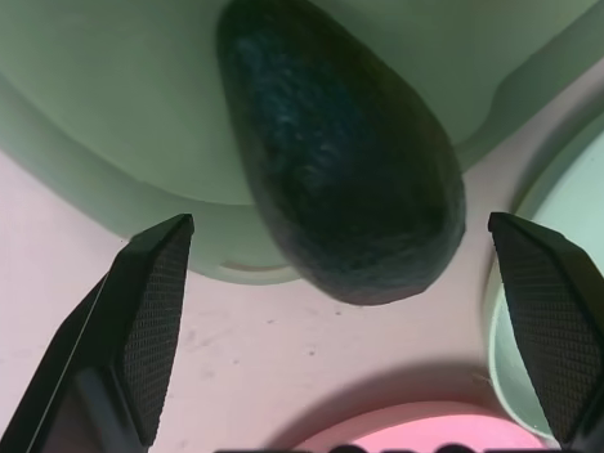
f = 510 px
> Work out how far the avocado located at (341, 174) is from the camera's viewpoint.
It's roughly 4.5 in from the lens.
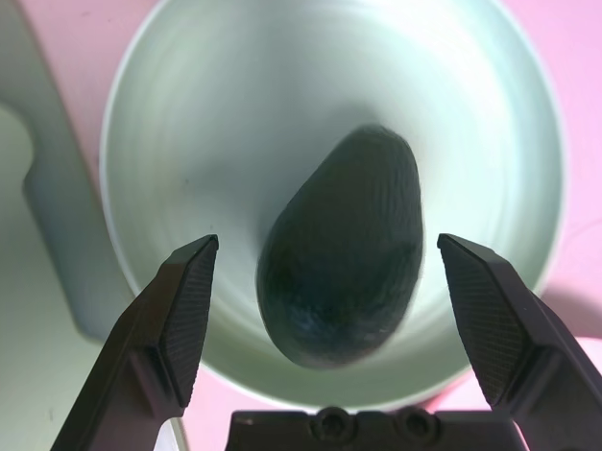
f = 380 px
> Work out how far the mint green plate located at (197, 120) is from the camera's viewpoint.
It's roughly 6.1 in from the lens.
